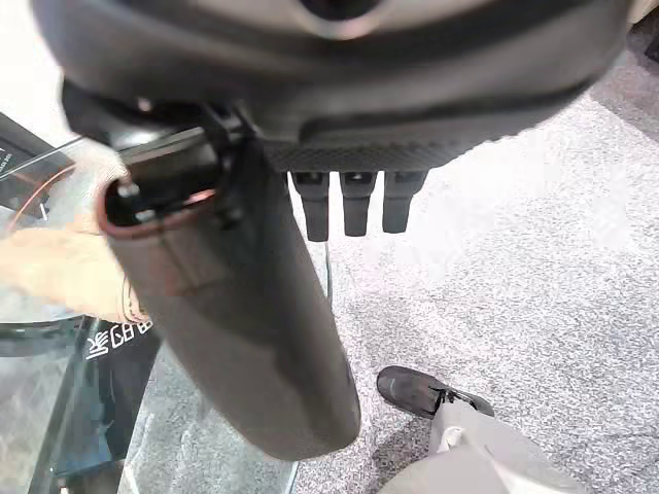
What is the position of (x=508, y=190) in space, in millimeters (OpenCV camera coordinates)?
(389, -136, 671)

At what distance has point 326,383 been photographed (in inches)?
3.49

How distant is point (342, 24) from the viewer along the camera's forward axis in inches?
1.80

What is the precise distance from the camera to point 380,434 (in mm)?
584

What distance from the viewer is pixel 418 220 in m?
0.694

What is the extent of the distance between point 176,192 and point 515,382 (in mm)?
659

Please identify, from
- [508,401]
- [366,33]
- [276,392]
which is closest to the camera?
[366,33]

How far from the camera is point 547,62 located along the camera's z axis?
0.050 m

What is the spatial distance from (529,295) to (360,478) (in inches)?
18.38

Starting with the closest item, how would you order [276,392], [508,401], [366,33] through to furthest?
[366,33], [276,392], [508,401]

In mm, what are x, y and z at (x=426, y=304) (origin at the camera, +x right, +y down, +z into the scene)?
(202, 102, 632)

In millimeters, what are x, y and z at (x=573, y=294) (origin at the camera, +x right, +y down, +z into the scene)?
(455, 76, 575)

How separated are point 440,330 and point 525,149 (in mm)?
446

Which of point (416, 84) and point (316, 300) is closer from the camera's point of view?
point (416, 84)

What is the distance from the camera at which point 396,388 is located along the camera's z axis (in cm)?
56.8

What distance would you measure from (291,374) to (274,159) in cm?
5.3

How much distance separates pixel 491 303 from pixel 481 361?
0.115 m

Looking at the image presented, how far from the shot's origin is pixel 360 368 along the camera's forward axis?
61.4cm

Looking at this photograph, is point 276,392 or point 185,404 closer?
point 276,392

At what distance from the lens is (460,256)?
0.651 meters

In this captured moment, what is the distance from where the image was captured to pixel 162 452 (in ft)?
2.033

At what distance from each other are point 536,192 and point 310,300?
29.09 inches

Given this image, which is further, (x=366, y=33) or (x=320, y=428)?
(x=320, y=428)
